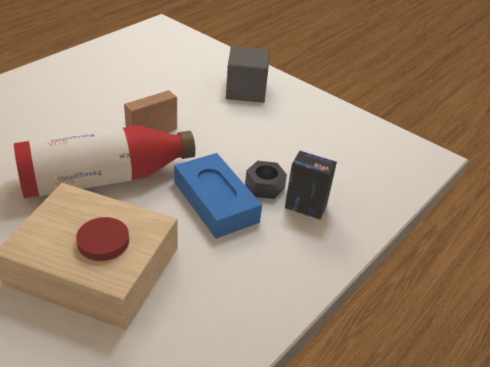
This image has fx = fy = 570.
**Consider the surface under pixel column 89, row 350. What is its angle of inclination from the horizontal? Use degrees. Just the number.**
0

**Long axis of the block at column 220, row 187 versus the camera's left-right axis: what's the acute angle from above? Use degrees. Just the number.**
59

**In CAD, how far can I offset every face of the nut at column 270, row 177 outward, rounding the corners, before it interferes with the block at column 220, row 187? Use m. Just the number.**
0.014

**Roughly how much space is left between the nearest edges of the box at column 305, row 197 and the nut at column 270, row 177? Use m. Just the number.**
0.011

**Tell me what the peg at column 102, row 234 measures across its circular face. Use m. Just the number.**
0.044

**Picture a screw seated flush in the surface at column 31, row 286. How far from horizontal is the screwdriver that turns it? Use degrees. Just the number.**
0

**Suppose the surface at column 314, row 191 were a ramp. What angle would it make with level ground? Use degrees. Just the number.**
90

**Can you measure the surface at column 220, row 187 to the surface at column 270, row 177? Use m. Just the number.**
0.070

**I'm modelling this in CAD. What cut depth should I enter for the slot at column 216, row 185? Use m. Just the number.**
0.004

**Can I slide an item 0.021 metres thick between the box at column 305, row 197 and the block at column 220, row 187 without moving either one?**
yes

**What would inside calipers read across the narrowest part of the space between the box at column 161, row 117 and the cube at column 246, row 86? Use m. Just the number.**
0.091

